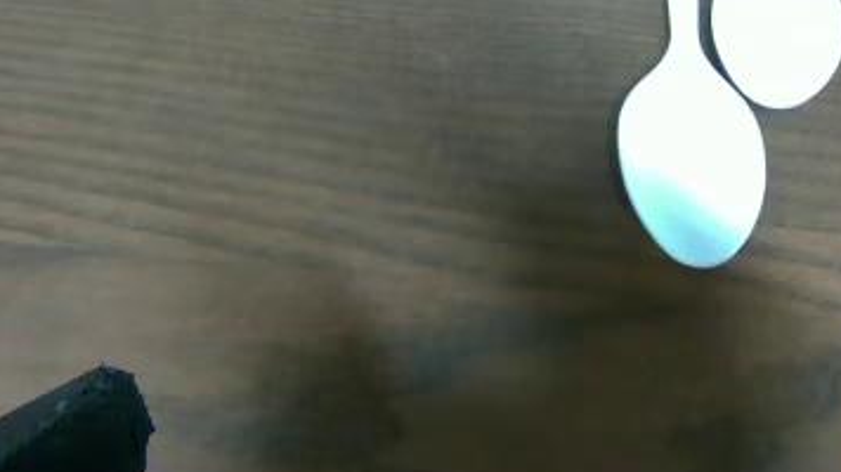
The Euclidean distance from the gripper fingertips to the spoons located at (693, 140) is 12.5 cm.
